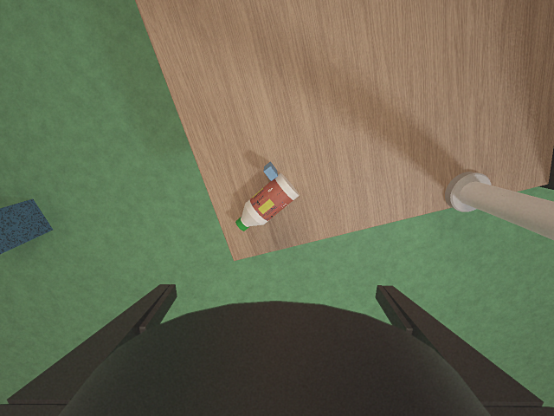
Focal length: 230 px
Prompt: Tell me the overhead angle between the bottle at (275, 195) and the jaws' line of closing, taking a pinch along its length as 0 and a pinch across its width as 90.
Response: Around 41°

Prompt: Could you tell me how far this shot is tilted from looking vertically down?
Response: Around 19°

